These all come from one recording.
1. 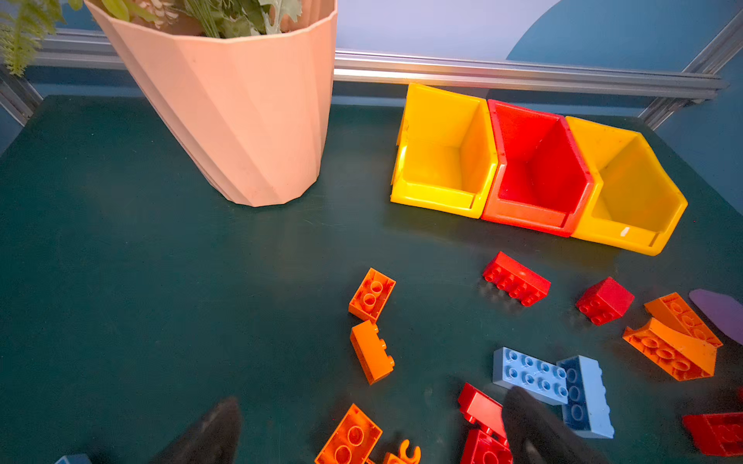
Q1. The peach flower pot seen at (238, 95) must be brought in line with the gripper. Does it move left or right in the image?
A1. Right.

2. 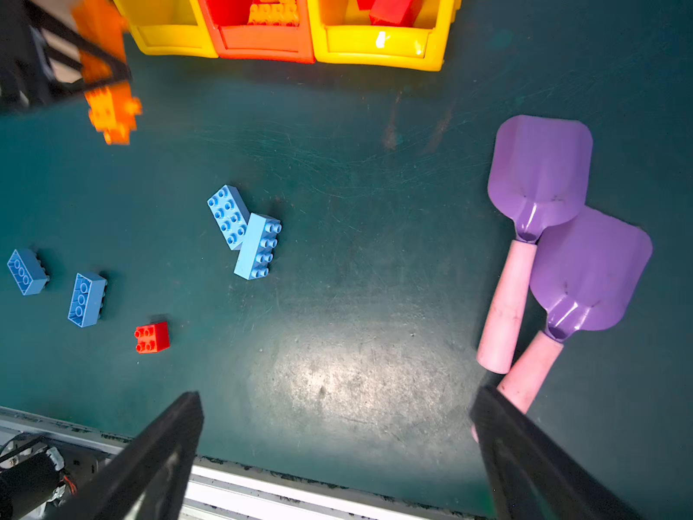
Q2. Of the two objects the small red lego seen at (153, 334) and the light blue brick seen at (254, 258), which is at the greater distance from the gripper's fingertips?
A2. The small red lego.

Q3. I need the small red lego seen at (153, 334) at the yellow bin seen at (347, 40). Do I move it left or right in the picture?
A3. Right.

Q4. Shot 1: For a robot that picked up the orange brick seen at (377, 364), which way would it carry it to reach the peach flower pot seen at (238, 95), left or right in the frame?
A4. Left.

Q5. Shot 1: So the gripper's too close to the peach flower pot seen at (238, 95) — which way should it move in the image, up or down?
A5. Down.

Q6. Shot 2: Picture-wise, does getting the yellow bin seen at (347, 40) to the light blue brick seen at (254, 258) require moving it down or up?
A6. Down.

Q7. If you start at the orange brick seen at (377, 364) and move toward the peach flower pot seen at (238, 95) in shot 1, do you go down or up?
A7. Up.

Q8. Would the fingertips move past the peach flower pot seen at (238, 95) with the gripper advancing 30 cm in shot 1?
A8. Yes.

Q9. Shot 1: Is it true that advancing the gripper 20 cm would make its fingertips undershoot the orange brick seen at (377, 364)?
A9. No.

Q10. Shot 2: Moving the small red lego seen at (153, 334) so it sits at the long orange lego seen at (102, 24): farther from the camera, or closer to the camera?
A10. Closer.

